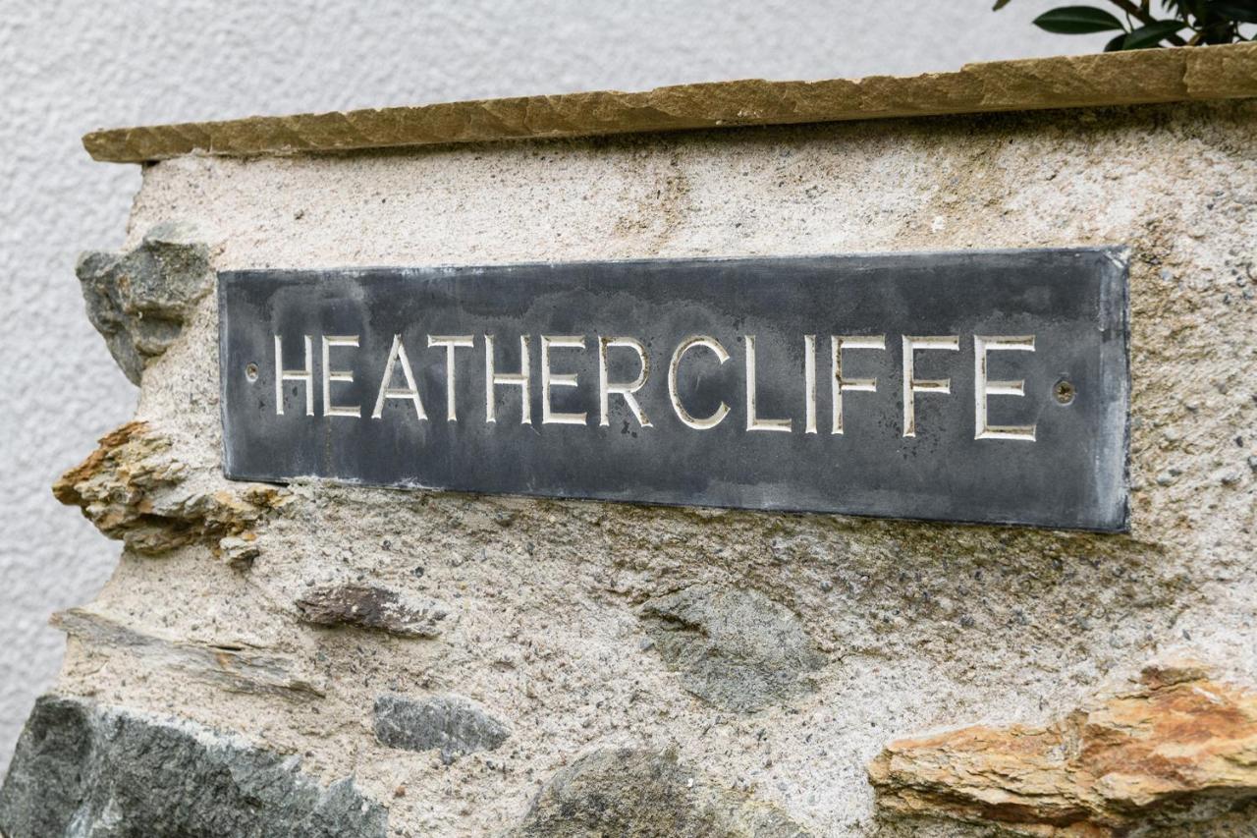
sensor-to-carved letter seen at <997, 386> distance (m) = 0.926
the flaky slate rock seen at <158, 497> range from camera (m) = 1.185
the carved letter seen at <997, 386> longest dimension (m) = 0.049
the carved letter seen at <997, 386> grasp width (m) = 0.025
